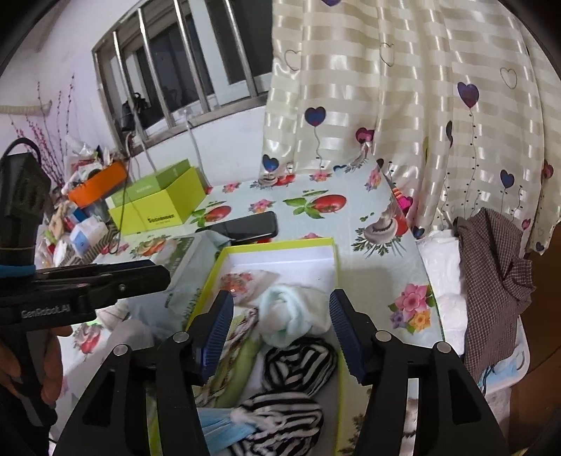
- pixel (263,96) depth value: 40.6 centimetres
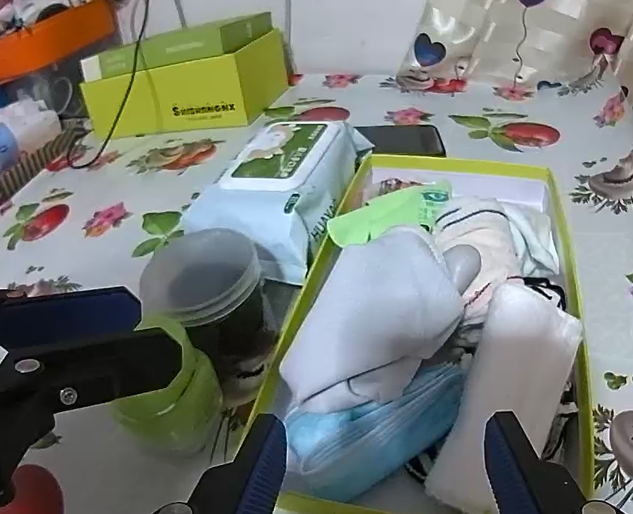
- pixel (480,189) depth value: 34.0 centimetres
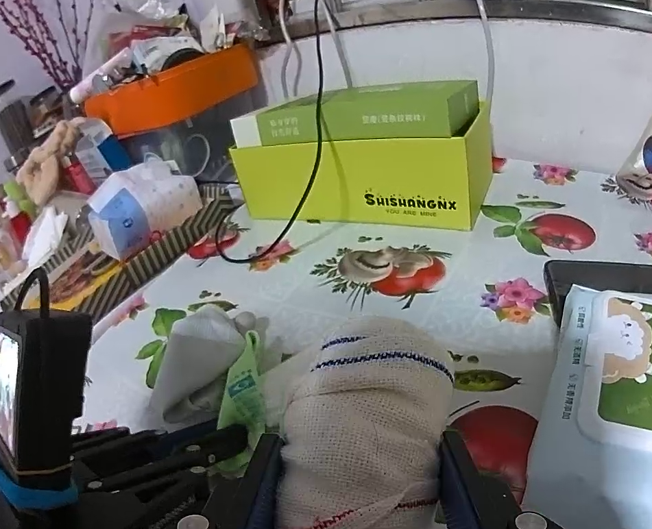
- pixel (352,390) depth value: 10.1 centimetres
